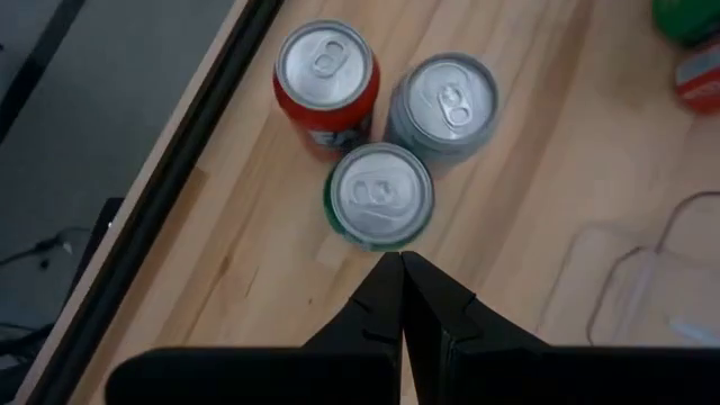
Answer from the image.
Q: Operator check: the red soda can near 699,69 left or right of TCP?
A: right
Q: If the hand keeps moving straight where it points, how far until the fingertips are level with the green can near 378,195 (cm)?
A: 8.8 centimeters
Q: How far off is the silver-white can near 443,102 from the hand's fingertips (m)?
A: 0.124 meters
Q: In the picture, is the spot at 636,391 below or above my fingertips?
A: below
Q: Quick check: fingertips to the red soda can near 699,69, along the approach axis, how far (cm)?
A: 23.0 centimeters
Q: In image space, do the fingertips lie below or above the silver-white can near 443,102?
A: below
